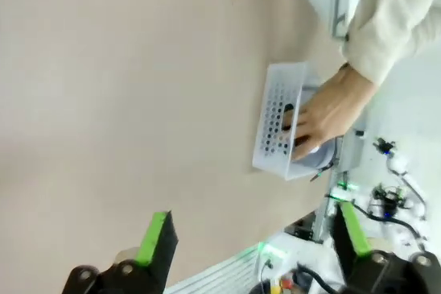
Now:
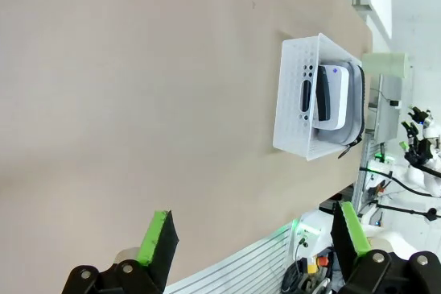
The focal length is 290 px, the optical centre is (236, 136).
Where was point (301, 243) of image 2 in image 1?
[266, 264]
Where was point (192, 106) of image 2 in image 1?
[185, 119]
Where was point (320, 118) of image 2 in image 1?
[299, 142]
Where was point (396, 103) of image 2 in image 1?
[361, 133]
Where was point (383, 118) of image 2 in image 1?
[348, 147]
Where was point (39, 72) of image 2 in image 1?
[48, 64]
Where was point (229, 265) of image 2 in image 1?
[197, 282]
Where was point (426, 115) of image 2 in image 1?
[391, 146]
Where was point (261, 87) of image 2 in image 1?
[247, 107]
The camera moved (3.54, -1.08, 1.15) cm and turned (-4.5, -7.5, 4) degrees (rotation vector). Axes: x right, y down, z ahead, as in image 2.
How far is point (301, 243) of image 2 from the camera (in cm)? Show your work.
Same point in image 1: (266, 264)
Lens distortion: too large to triangulate
Estimated depth ≈ 102.4 cm
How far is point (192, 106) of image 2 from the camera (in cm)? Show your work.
Same point in image 1: (185, 119)
Lens distortion: small
With the camera's turn undone = (185, 119) rotated by (4.5, 7.5, -4) degrees = (221, 99)
Shift in x = 221 - 192 = 29 px
Pixels from centre = 221 - 236 = -15 px
Depth = (focal length · move right - pixels from centre · move ahead) / shift = (290 · 3.54 - (-15) · 1.15) / 29 = (1026.6 - (-17.25)) / 29 = 1043.85 / 29 = 36.0 cm
